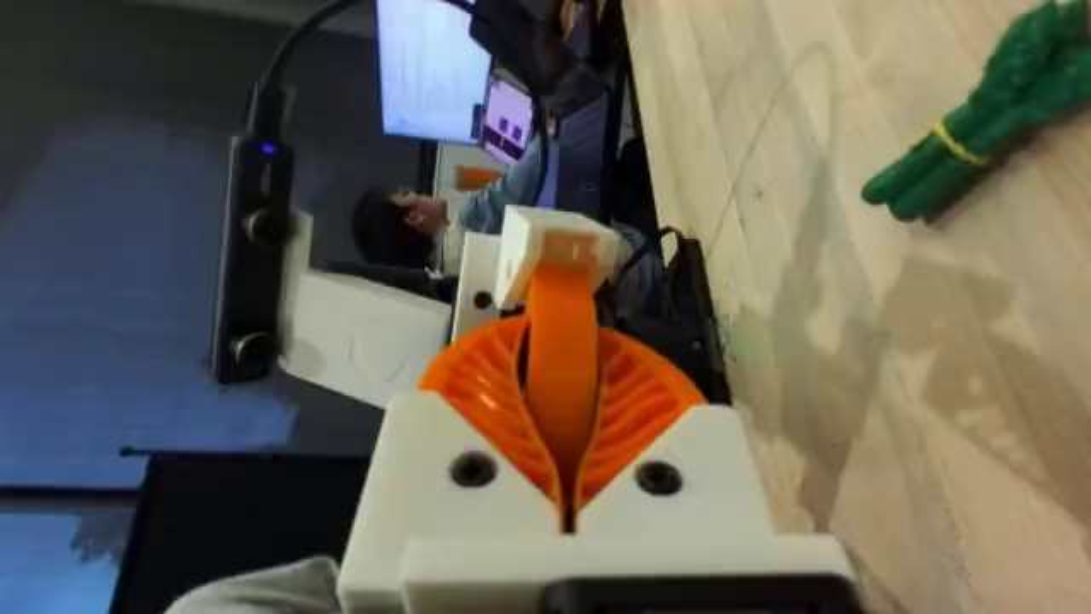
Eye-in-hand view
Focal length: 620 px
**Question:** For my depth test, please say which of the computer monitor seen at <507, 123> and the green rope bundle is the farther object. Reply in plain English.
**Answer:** Of the computer monitor seen at <507, 123> and the green rope bundle, the more distant from the viewpoint is the computer monitor.

